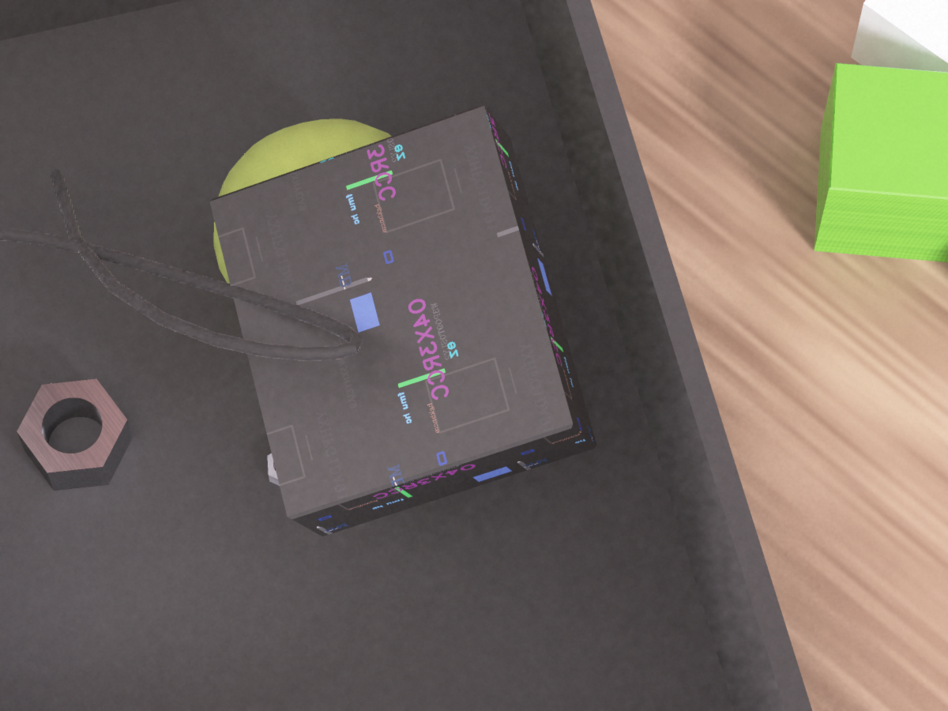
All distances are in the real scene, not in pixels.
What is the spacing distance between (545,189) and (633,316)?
0.064 metres

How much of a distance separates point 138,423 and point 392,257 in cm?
11.4

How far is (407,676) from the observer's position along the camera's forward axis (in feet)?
2.558

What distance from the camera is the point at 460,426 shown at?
0.716 meters

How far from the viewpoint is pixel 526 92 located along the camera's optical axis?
0.850 m

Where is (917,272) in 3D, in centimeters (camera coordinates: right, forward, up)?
(12.4, 83.0, 2.3)

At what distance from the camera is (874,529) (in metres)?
0.799

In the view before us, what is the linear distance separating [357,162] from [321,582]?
12.1cm

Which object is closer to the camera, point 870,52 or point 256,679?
point 256,679

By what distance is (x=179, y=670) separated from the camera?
30.73 inches

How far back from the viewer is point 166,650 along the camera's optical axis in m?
0.783

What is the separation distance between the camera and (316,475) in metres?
0.723

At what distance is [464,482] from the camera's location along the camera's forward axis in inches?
28.79

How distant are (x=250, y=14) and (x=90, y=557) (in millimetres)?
171

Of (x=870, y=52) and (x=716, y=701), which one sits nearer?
(x=716, y=701)

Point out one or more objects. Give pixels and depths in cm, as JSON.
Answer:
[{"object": "box", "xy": [422, 316], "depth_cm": 72.5}]

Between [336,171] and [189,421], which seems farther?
[189,421]

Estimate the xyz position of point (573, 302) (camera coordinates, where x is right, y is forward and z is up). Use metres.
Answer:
(0.028, 0.823, 0.015)
